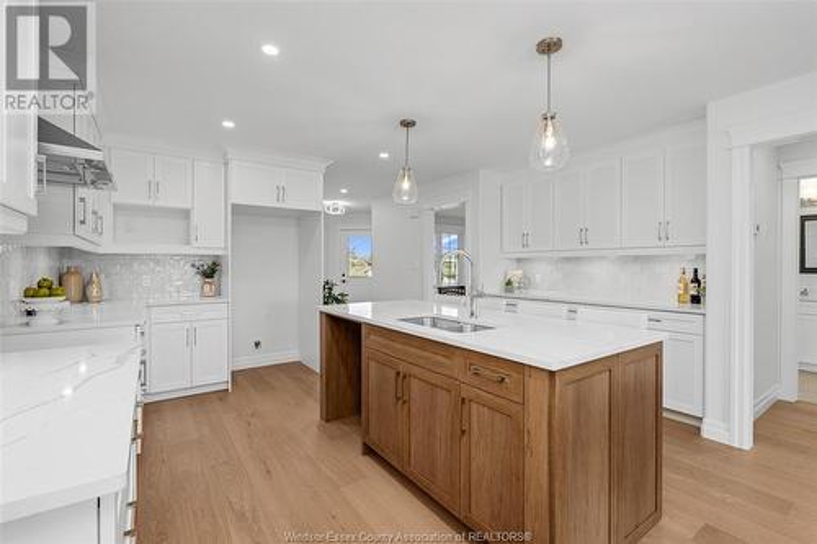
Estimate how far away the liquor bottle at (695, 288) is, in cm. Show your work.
Edge pixels: (696, 267), (695, 304)
True span ≈ 32.6 cm
Span in pixels = √((696 − 695)² + (304 − 267)²) = 37 px
Focal length ≈ 390 px
Depth = focal length × true span ÷ span in pixels = 390 × 32.6 ÷ 37 = 343.6 cm
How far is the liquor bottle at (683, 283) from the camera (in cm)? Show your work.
Edge pixels: (683, 267), (683, 304)
True span ≈ 33.6 cm
Span in pixels = 304 − 267 = 37 px
Depth = focal length × true span ÷ span in pixels = 390 × 33.6 ÷ 37 = 354.2 cm
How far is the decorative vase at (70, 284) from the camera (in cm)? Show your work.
Edge pixels: (71, 265), (71, 303)
True span ≈ 33.6 cm
Span in pixels = 303 − 265 = 38 px
Depth = focal length × true span ÷ span in pixels = 390 × 33.6 ÷ 38 = 344.8 cm
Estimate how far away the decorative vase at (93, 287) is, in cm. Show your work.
Edge pixels: (94, 271), (93, 303)
True span ≈ 29.1 cm
Span in pixels = √((94 − 93)² + (303 − 271)²) = 32 px
Depth = focal length × true span ÷ span in pixels = 390 × 29.1 ÷ 32 = 354.7 cm
